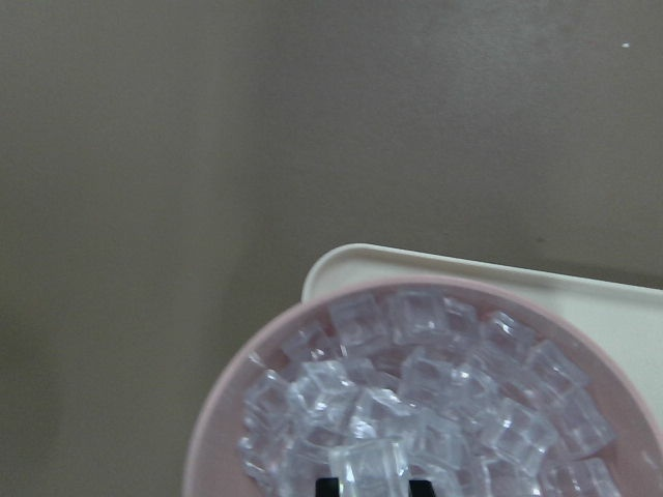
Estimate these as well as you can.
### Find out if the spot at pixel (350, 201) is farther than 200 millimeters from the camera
yes

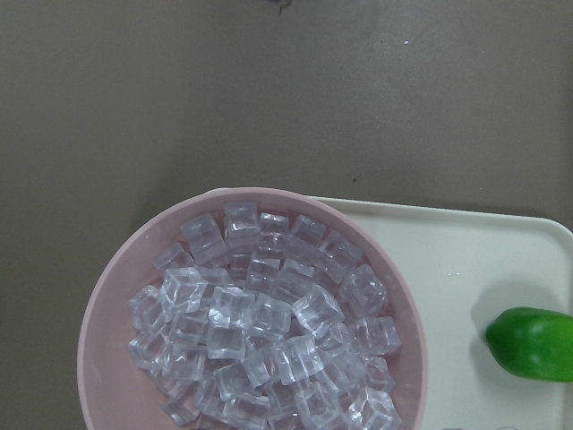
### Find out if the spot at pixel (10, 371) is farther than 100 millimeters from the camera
yes

